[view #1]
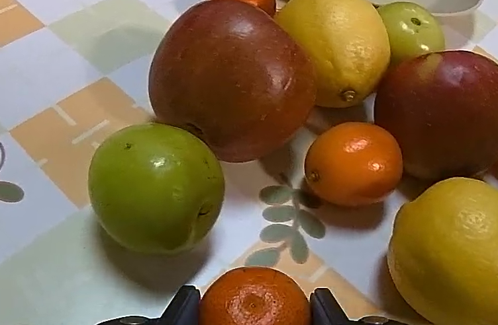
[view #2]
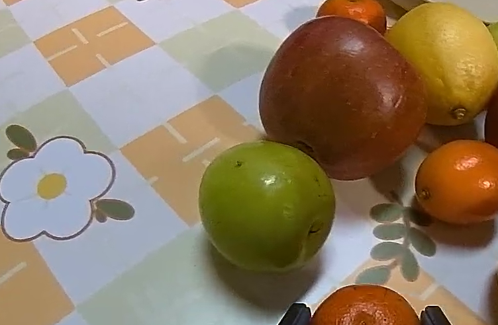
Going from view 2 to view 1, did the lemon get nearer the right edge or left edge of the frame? left edge
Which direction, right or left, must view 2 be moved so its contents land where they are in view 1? left
